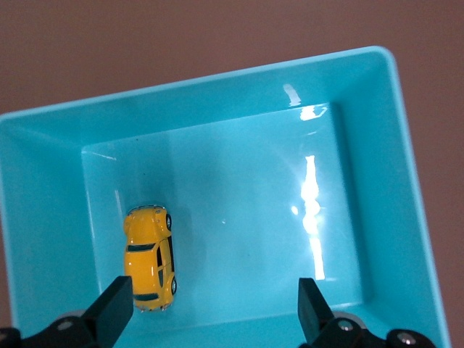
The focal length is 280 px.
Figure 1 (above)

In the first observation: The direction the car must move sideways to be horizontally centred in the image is right.
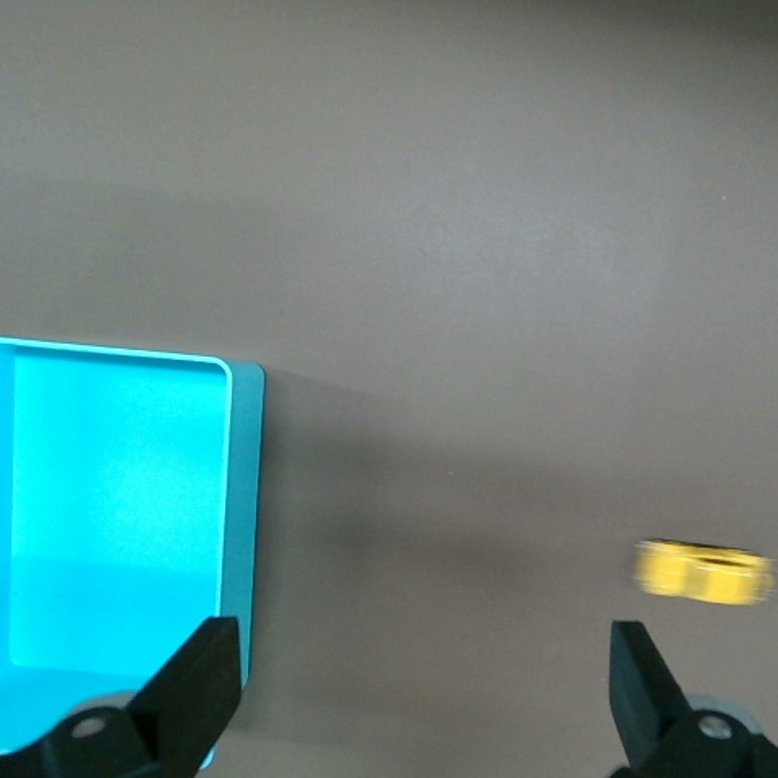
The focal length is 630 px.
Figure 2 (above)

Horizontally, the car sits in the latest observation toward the right.
